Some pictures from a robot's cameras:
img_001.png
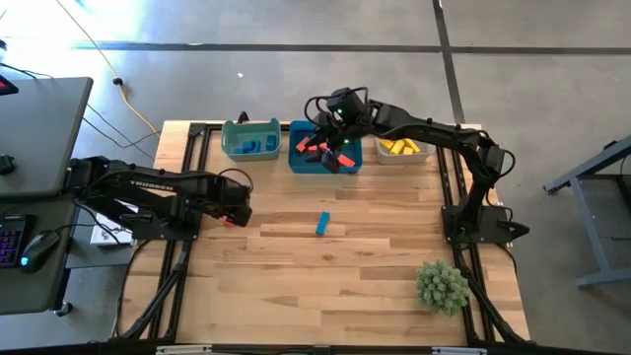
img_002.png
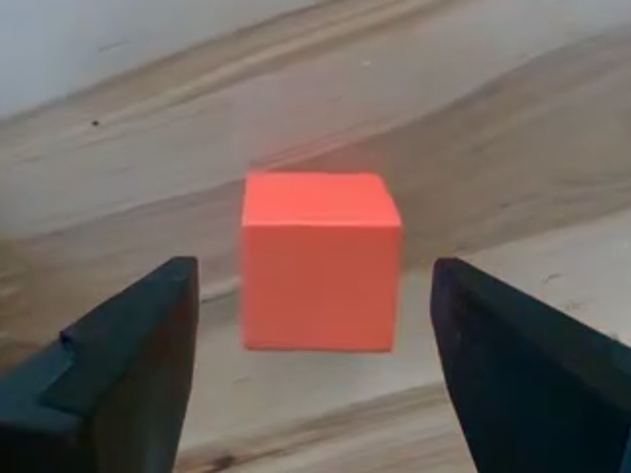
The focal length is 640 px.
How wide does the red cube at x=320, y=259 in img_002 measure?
~2.9 centimetres
